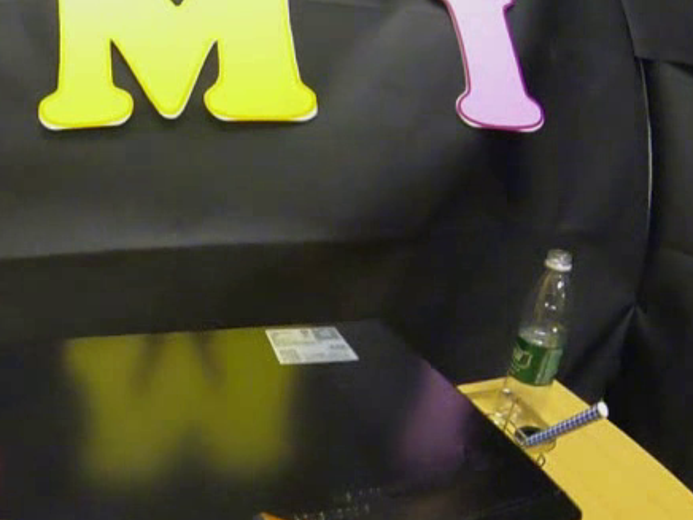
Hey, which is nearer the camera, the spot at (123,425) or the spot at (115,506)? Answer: the spot at (115,506)
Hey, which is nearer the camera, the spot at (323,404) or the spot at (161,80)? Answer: the spot at (323,404)
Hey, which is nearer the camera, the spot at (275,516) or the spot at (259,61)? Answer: the spot at (275,516)
